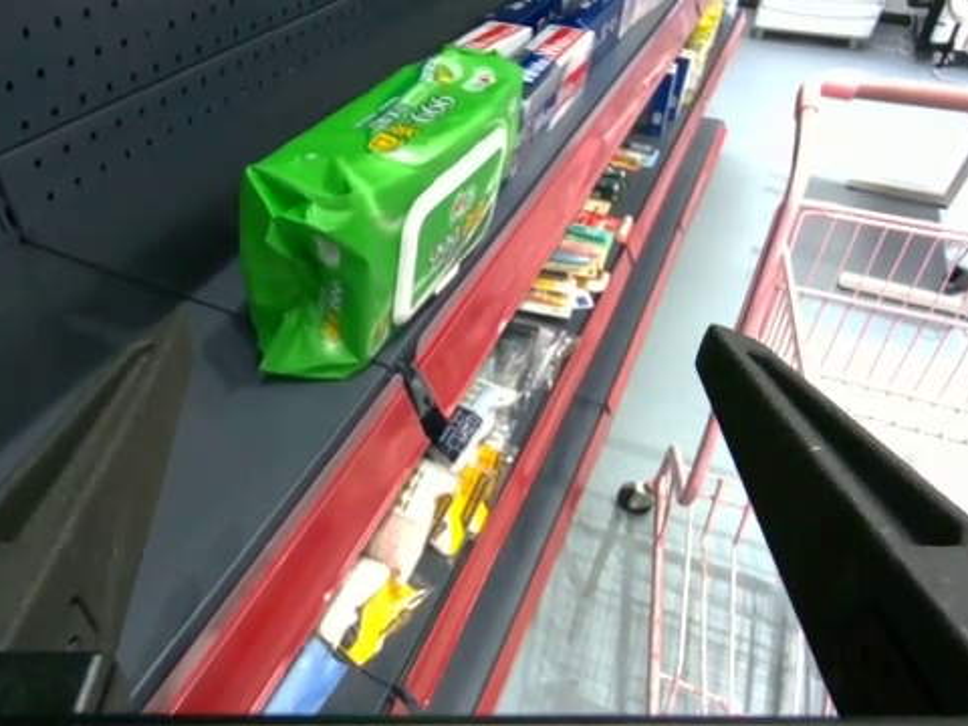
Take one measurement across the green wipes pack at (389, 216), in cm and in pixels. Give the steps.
Real size ≈ 10.0 cm
Endpoints: (328, 119), (436, 289)
Size in pixels = √((436 - 328)² + (289 - 119)²) = 201 px
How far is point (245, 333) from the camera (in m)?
0.371
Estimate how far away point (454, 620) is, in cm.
70.6
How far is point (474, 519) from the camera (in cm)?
75.0
